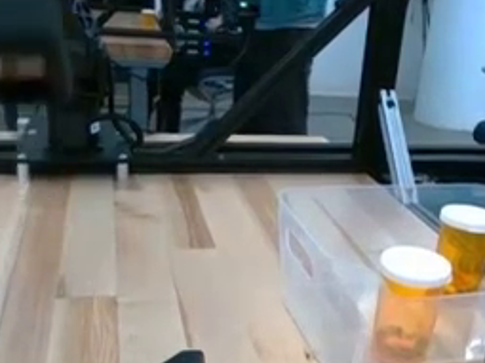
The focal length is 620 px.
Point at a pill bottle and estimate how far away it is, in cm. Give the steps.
Location: (415, 272)
Edge pixels: (408, 360), (417, 248)
Size in the image = √((417 - 408)² + (360 - 248)²) = 112 px
Real size ≈ 7.4 cm
Depth = focal length × real size / size in the image = 620 × 7.4 / 112 = 41.0 cm
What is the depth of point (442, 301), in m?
0.39
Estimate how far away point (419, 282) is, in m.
0.38
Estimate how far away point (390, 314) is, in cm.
38.5
